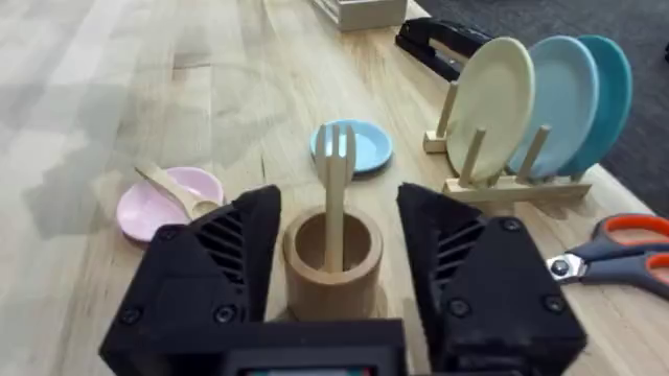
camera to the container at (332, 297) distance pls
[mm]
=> about 202 millimeters
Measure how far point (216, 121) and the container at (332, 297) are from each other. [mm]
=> about 281 millimeters
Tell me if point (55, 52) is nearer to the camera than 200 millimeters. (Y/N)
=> N
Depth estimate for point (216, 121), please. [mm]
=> about 417 millimeters
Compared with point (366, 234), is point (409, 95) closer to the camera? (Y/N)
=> N
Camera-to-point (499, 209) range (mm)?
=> about 316 millimeters
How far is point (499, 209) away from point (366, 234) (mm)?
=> about 148 millimeters
